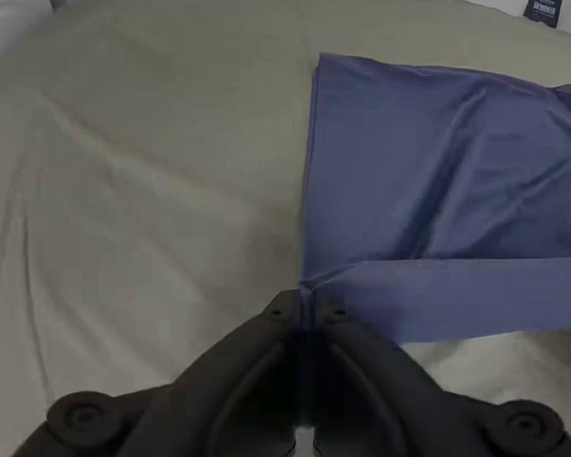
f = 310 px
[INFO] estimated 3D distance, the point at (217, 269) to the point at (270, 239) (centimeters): 4.8
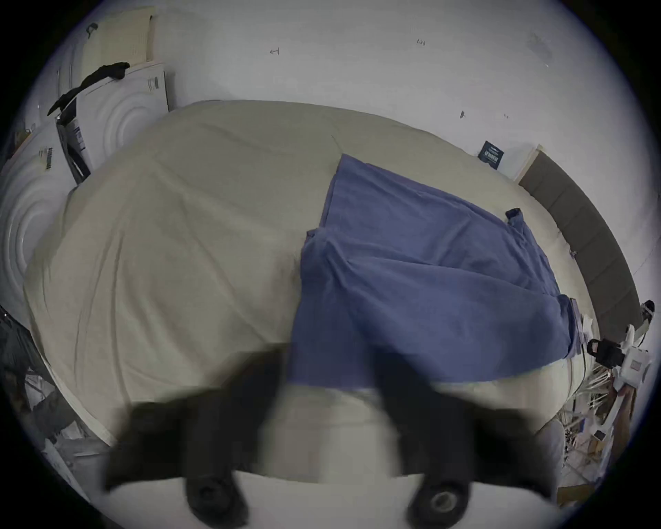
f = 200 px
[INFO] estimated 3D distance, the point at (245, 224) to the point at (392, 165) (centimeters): 32.0
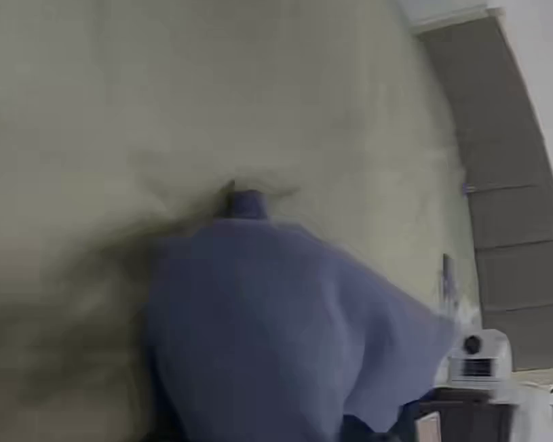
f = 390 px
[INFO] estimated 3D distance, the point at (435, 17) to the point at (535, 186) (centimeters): 71.4
